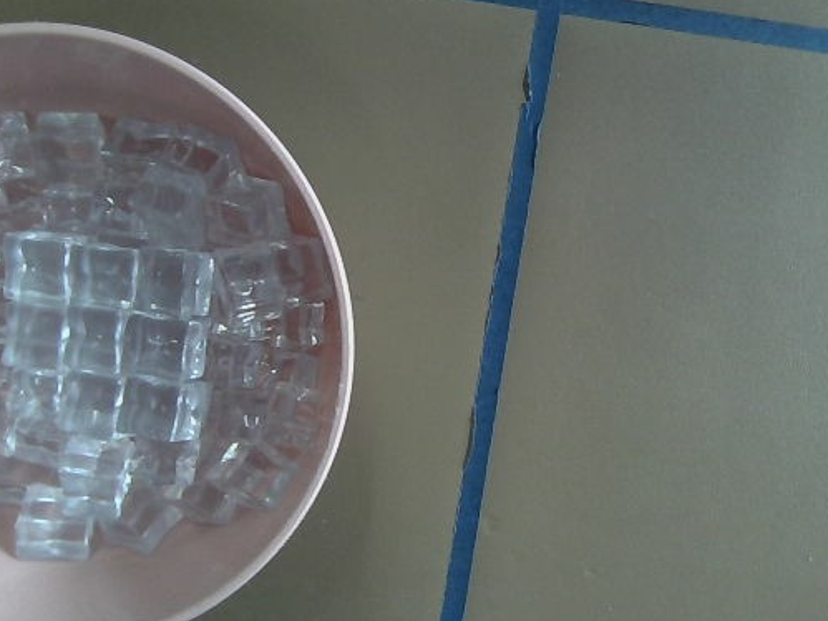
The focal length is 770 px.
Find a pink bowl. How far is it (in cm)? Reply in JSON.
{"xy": [121, 596], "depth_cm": 27.7}
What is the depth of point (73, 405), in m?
0.287
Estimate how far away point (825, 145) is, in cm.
33.0
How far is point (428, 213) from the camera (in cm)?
33.5
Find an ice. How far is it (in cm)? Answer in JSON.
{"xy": [47, 537], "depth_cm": 29.0}
